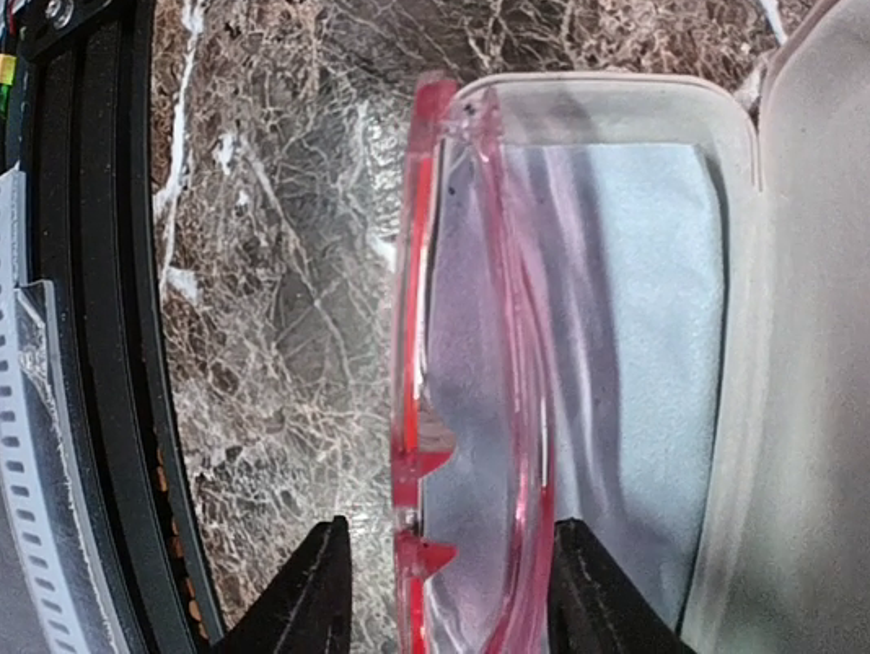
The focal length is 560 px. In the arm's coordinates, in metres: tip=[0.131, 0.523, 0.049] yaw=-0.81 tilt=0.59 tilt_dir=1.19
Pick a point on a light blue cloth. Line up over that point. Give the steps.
Light blue cloth: at (623, 217)
Spot straight below the gripper: (481, 501)
Error right in the picture ≈ 0.032 m
Error up in the picture ≈ 0.064 m
Picture right, in the arm's axes = (cos(yaw), sin(yaw)) = (cos(-0.81), sin(-0.81)) = (0.689, -0.724)
Picture up, in the arm's axes = (-sin(yaw), cos(yaw)) = (0.724, 0.689)
Move = error right * picture right + error up * picture up = 0.032 * (0.689, -0.724) + 0.064 * (0.724, 0.689) = (0.068, 0.021) m
New position = tip + move = (0.131, 0.523) + (0.068, 0.021) = (0.199, 0.544) m
Length of the move = sqrt(0.068^2 + 0.021^2) = 0.071 m
Lined up to begin with (within 0.02 m)? 0.071 >= 0.02, so no
